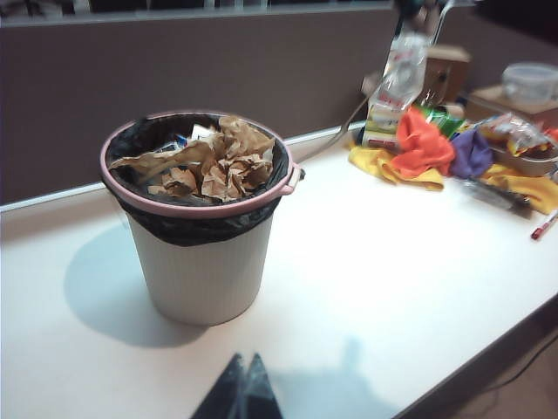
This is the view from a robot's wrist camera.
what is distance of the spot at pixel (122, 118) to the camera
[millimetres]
792 mm

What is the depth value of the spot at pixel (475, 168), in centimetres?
103.3 cm

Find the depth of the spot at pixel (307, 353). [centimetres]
60.8 cm

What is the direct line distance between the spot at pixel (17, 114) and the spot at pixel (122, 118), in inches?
6.9 in

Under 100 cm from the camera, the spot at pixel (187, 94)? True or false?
True

